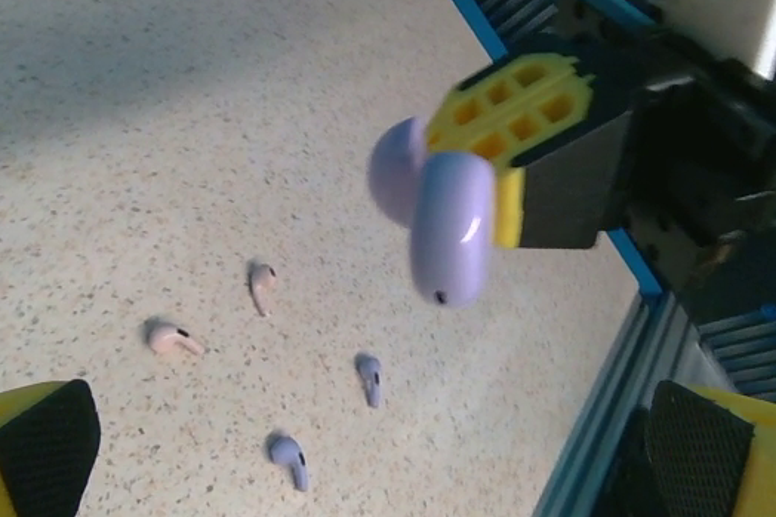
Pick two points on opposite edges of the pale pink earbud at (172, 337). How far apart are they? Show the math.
Real span ≈ 2.3 cm
Endpoints: (147, 337), (191, 338)
Span in pixels = √((191 − 147)² + (338 − 337)²) = 44 px
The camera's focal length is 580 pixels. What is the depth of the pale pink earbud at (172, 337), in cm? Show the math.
Depth = focal length × real span ÷ span in pixels = 580 × 2.3 ÷ 44 = 30.3 cm
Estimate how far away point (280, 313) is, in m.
0.38
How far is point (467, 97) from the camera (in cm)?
19.6
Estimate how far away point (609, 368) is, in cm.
58.6
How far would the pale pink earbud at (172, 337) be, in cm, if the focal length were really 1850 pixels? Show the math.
Depth = focal length × real span ÷ span in pixels = 1850 × 2.3 ÷ 44 = 96.7 cm
